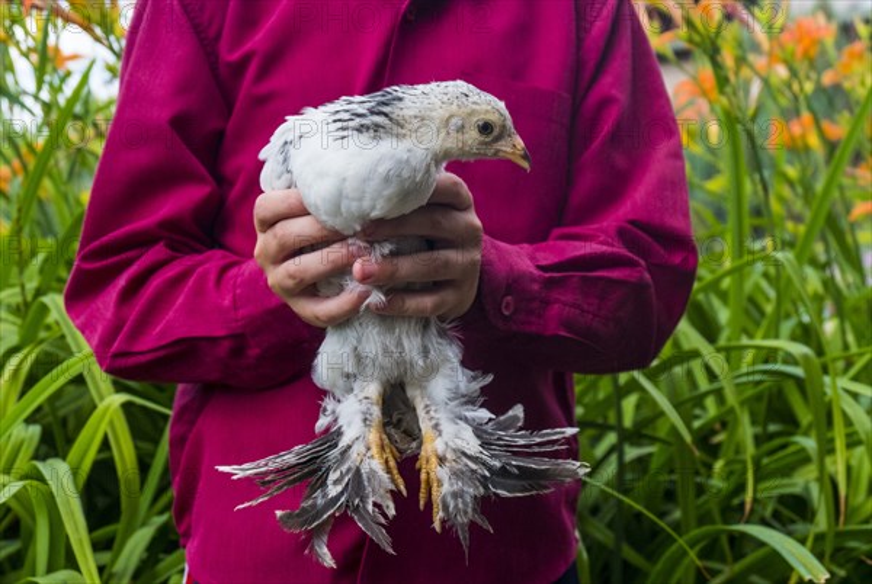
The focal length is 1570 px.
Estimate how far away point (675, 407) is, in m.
1.586
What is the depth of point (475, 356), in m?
1.128
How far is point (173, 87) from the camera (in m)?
1.136
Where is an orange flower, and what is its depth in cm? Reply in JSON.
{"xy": [805, 37], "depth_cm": 195.7}
